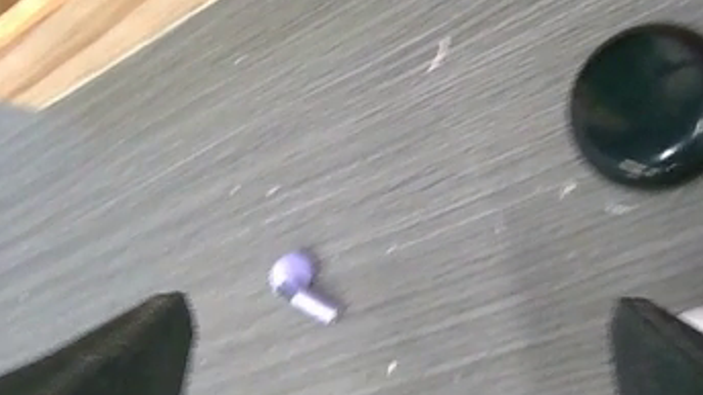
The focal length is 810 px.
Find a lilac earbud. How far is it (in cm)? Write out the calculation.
Location: (291, 275)
Edge pixels: (282, 257), (319, 323)
Apparent size = sqrt((319 - 282)**2 + (323 - 257)**2) = 76 px
True size ~ 2.8 cm
Distance from the camera = focal length * true size / apparent size = 810 * 2.8 / 76 = 29.8 cm
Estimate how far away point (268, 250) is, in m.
0.319
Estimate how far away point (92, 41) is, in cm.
37.2
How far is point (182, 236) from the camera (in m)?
0.348
